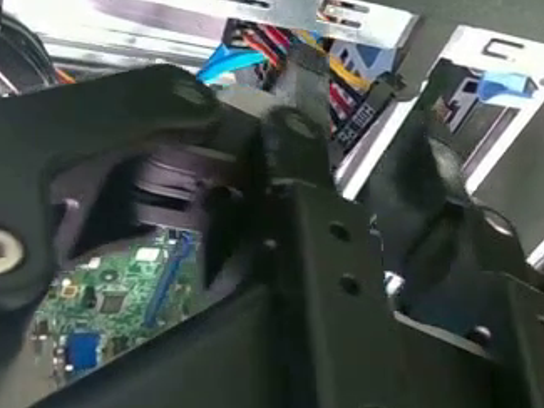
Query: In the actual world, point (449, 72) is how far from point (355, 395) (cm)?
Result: 14.1
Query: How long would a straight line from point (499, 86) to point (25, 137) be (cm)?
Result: 13.9
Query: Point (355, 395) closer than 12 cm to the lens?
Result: Yes.
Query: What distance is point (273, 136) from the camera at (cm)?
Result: 11.9
